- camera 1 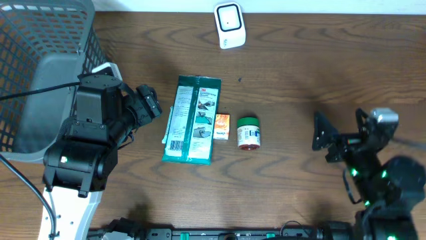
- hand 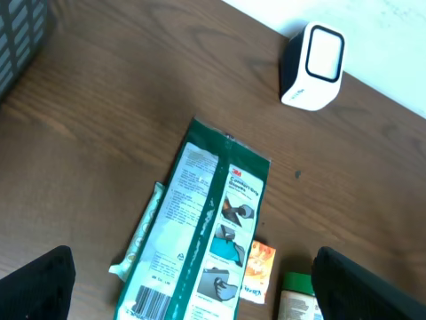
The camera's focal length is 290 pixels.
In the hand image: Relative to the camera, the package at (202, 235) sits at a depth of 35.7 cm.
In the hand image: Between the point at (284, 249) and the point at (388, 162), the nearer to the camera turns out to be the point at (284, 249).
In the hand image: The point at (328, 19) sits 52.6 cm from the camera.
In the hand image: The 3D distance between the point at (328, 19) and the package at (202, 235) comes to 43.9 cm.
